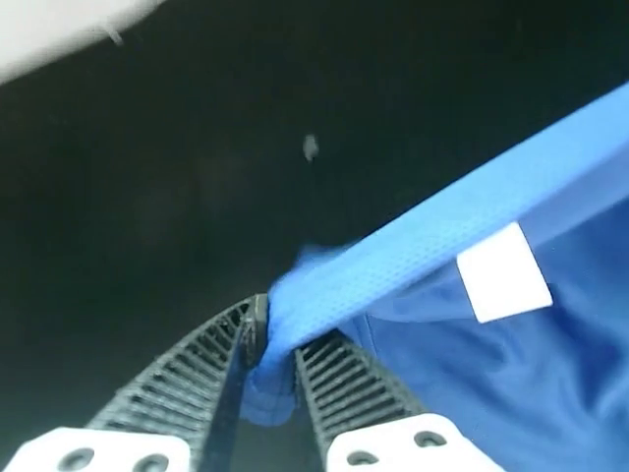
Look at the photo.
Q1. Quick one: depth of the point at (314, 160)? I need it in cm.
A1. 26.1

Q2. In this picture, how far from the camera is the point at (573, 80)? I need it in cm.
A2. 22.2

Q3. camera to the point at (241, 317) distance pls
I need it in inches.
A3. 4.7

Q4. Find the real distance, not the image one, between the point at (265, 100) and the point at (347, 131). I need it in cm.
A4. 6.1

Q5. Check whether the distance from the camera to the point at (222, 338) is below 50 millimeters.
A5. no

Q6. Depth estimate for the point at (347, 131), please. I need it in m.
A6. 0.259

